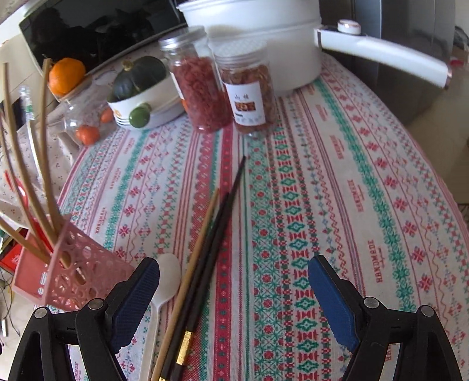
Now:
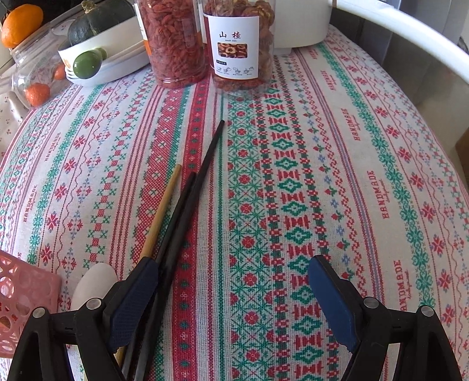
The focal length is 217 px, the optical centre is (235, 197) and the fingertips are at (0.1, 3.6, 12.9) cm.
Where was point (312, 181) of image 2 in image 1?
[305, 192]
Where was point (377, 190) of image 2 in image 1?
[355, 193]
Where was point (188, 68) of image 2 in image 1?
[216, 117]
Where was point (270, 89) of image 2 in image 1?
[276, 127]
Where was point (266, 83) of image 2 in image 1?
[274, 124]
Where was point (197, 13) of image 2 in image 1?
[217, 77]
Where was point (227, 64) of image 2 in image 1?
[243, 115]
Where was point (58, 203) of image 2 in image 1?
[128, 218]
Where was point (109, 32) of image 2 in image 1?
[151, 90]
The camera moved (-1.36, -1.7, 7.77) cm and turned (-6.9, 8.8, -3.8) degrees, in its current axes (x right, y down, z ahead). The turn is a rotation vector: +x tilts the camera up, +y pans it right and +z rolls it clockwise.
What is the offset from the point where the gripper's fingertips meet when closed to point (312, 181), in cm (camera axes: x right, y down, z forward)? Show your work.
In image 1: (305, 192)
Lens distortion: small
With the camera's turn undone = (305, 192) rotated by (6.9, -8.8, 3.8) degrees = (271, 170)
Parallax in x = 271 - 312 = -41 px
Pixels from centre = 271 - 235 = 36 px
Depth = (focal length * move right - pixels from centre * move ahead) / parallax = (217 * (-1.36) - 36 * 7.77) / (-41) = (-295.12 - 279.72) / (-41) = -574.84 / (-41) = 14.0 cm
Right of the camera ~ 5.2 cm
Down from the camera ~ -1.0 cm
From the fingertips = (right, down, depth) - fingertips = (5.2, -1.0, 14.0) - (0.1, 3.6, 12.9) = (5.1, -4.6, 1.1) cm
Would the fingertips close on that exact spot? no
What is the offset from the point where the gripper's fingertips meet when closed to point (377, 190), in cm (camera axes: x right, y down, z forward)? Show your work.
In image 1: (355, 193)
Lens distortion: too large to triangulate
Estimated depth ~ 13.5 cm
Right of the camera ~ 10.5 cm
Down from the camera ~ -0.4 cm
From the fingertips = (right, down, depth) - fingertips = (10.5, -0.4, 13.5) - (0.1, 3.6, 12.9) = (10.4, -4.0, 0.6) cm
Would the fingertips close on that exact spot? no
